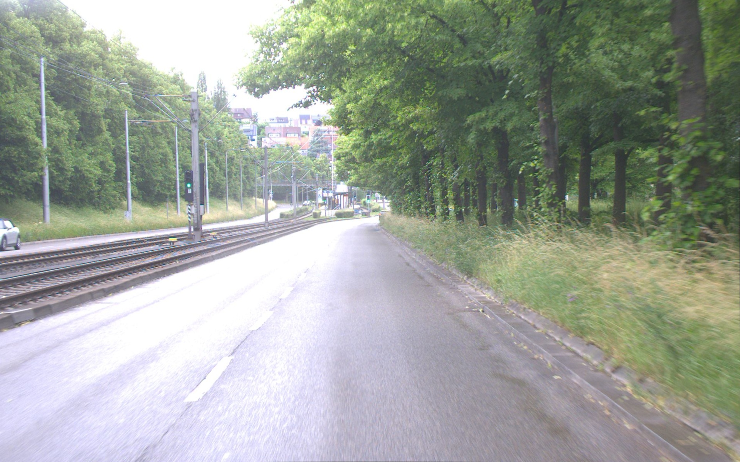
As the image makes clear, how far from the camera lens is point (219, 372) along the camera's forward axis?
12.2m

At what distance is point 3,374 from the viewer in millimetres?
12110

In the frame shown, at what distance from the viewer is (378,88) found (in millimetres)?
35449

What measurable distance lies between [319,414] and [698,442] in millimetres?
2777

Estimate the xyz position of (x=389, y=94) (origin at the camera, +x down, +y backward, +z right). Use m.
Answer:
(-3.51, -35.28, 0.57)

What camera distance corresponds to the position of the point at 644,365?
10605 millimetres

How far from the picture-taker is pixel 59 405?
10035 millimetres

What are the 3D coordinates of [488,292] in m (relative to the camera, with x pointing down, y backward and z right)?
(1.13, -22.94, 2.10)

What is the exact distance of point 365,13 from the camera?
28435 millimetres

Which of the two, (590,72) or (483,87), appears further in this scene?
(483,87)

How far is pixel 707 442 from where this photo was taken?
803 centimetres

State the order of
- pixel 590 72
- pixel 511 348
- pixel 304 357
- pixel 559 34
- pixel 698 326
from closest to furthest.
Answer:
pixel 698 326, pixel 304 357, pixel 511 348, pixel 559 34, pixel 590 72

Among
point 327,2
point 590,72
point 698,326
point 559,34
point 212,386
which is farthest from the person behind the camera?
point 590,72

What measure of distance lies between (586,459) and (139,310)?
12328mm

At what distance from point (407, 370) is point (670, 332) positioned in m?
3.15

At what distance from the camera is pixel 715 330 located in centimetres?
916

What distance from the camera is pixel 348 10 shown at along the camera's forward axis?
28.3 metres

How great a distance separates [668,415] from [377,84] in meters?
27.0

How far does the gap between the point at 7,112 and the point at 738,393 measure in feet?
241

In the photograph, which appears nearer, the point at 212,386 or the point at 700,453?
the point at 700,453

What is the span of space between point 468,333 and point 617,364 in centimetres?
483

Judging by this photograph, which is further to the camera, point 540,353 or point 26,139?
point 26,139

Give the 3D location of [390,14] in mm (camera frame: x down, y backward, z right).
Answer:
(-4536, -28389, 485)
